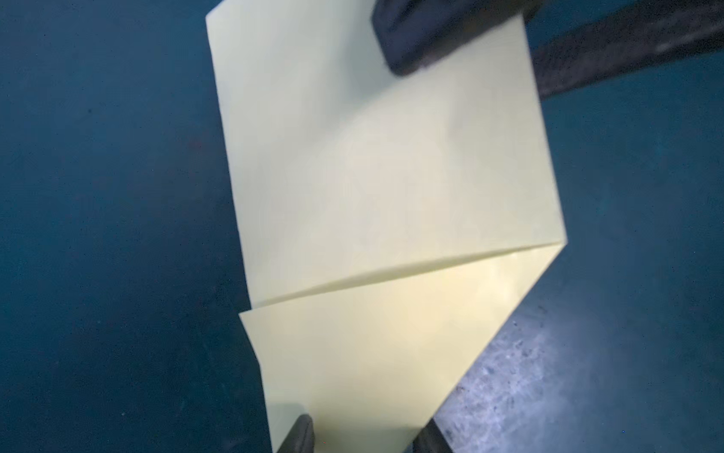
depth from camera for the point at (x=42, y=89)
about 5.4 in

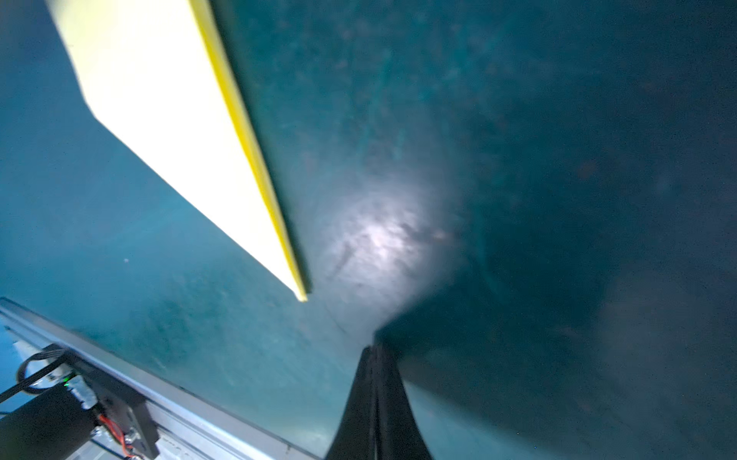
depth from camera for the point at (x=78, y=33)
about 4.4 in

